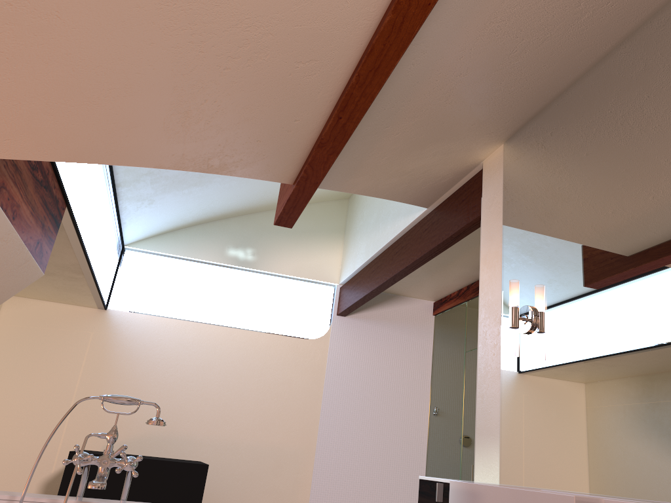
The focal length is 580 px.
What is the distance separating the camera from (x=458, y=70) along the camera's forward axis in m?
2.14

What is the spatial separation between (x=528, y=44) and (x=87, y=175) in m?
2.46

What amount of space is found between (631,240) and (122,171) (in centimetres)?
317

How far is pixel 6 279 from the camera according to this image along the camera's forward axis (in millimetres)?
2422

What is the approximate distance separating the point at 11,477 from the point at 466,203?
398cm

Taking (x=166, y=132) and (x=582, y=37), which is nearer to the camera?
(x=166, y=132)

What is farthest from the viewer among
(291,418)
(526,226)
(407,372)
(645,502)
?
(407,372)

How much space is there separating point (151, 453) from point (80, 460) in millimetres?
3144

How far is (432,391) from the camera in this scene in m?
5.62

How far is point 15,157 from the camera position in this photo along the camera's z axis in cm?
169

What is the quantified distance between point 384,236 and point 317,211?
1.46 m

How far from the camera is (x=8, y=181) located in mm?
1956

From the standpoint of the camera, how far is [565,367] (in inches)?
85.0

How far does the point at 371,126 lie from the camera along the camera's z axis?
2374 millimetres

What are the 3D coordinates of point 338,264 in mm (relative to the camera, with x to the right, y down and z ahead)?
(30, -98, 5815)

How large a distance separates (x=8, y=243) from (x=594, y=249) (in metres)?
2.18

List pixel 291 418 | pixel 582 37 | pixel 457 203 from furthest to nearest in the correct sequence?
pixel 291 418 → pixel 457 203 → pixel 582 37

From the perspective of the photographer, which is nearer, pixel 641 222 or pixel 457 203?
pixel 641 222

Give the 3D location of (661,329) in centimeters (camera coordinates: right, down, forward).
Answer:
(99, 17, 176)

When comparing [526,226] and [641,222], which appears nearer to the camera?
[641,222]

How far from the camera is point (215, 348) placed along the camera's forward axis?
521 centimetres

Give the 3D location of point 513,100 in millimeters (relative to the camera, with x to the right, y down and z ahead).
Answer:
(781, -765, 2548)

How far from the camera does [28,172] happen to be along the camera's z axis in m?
2.14
